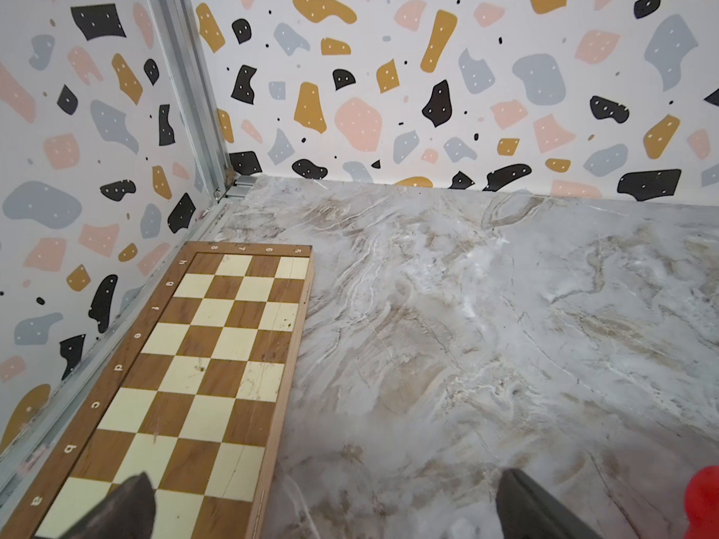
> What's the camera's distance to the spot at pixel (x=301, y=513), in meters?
0.183 metres.
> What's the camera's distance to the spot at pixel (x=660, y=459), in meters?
0.212 metres.
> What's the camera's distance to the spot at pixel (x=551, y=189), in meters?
0.455 metres.
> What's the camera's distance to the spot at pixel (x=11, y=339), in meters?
0.249 metres.
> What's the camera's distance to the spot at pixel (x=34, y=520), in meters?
0.150 metres.
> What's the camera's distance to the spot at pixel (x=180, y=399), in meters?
0.198 metres.
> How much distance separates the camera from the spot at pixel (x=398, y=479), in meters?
It's 0.198 metres away.
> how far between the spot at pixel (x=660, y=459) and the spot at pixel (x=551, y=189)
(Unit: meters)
Best guess: 0.314 metres.
